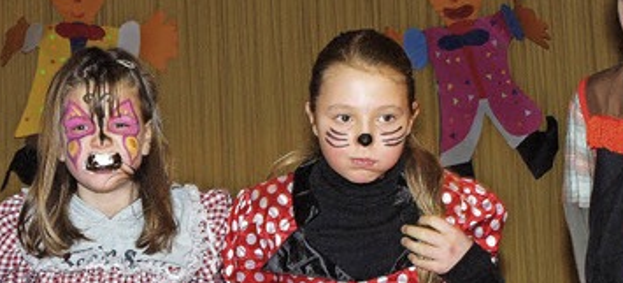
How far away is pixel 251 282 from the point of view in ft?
9.49

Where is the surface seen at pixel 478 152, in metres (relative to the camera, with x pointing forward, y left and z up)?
(5.27, -0.54, -0.03)

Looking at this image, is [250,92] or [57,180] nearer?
[57,180]

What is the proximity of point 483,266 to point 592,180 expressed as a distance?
0.31 meters

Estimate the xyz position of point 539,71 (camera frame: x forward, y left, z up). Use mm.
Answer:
(5316, -738, 228)

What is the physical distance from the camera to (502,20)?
209 inches

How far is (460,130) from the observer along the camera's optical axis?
5263 millimetres

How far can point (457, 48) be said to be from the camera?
5.27 m

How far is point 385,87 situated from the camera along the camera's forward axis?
280 cm

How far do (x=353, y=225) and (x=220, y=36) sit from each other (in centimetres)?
251

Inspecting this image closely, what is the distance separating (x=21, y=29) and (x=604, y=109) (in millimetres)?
2771

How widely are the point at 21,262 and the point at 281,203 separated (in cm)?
49

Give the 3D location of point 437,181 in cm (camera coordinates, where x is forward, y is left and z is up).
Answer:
(286, -22, -7)

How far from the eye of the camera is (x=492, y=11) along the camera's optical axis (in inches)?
209

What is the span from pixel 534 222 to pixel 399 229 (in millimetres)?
2526

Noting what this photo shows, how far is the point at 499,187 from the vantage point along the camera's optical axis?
5.27 meters

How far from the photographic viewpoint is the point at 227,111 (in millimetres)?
5262

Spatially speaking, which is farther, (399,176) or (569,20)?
(569,20)

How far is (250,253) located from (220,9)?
249cm

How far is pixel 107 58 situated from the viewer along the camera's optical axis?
2.99 meters

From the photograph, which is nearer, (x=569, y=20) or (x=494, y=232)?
(x=494, y=232)
